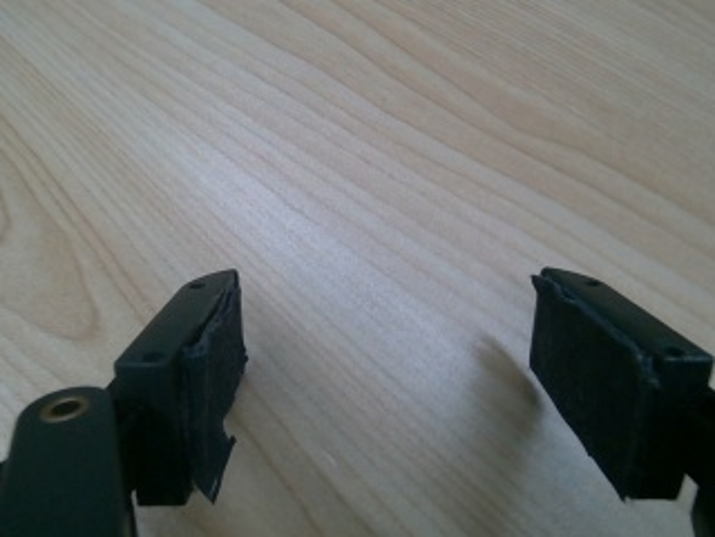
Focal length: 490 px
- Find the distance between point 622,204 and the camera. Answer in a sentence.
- In camera coordinates, point 622,204 has a depth of 0.137 metres.
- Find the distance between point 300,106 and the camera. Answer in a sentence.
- In camera coordinates, point 300,106 has a depth of 0.146 metres.
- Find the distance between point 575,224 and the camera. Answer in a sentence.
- In camera coordinates, point 575,224 has a depth of 0.133 metres.
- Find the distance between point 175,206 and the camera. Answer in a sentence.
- In camera coordinates, point 175,206 has a depth of 0.125 metres.
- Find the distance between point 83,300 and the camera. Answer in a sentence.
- In camera coordinates, point 83,300 has a depth of 0.110 metres.
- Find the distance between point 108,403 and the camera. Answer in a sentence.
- In camera coordinates, point 108,403 has a depth of 0.060 metres.
